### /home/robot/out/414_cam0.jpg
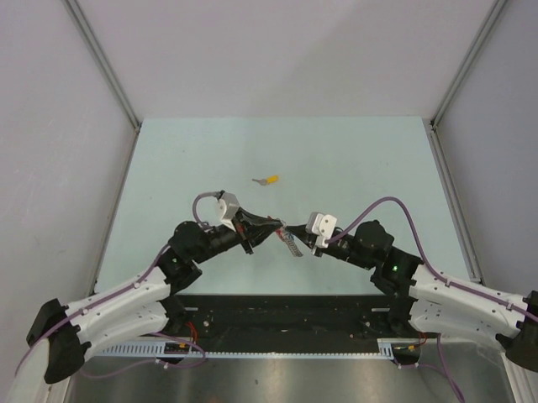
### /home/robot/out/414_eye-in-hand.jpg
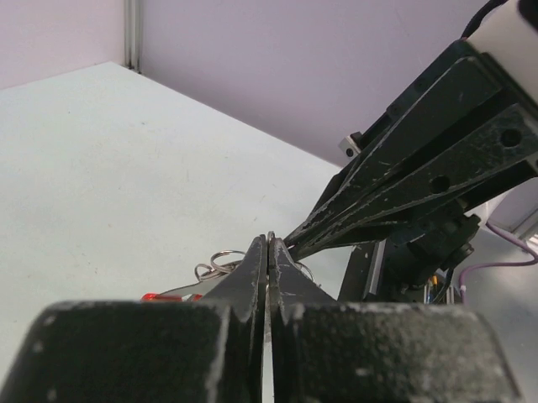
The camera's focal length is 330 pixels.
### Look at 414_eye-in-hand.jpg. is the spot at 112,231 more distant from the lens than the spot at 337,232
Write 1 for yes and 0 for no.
1

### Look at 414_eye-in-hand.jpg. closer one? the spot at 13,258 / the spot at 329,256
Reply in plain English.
Out of the spot at 13,258 and the spot at 329,256, closest to the camera is the spot at 13,258.

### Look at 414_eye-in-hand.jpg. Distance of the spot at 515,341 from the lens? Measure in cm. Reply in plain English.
The spot at 515,341 has a depth from the camera of 49.3 centimetres.

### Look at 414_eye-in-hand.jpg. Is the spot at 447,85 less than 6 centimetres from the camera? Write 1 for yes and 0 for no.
0

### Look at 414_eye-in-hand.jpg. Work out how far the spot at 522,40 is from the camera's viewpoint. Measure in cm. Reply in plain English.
Measured from the camera, the spot at 522,40 is 12.9 centimetres away.

